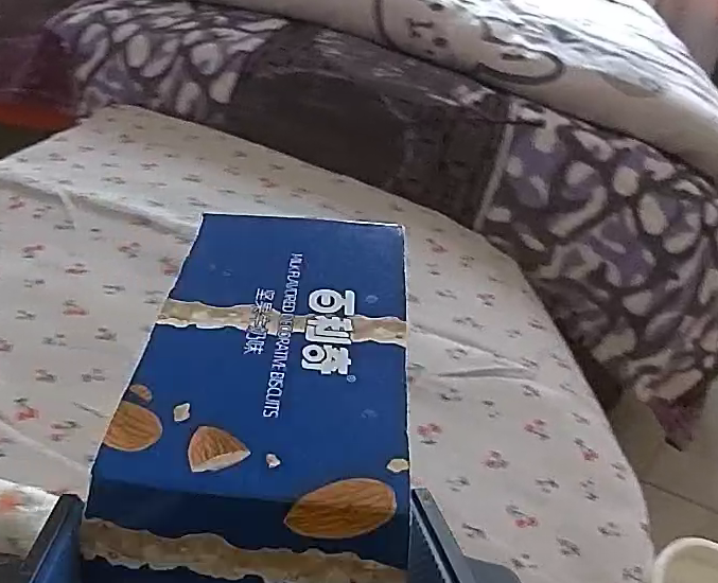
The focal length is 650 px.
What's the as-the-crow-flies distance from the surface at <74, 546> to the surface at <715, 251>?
60.5 centimetres
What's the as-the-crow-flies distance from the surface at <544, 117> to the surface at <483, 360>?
28.2 centimetres
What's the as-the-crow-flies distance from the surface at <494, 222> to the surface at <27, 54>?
56.5 centimetres
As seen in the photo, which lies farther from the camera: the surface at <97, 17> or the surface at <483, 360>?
the surface at <97, 17>
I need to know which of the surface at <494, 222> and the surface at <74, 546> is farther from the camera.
the surface at <494, 222>
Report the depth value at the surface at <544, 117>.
60.0 centimetres
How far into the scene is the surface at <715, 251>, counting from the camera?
55.4 centimetres
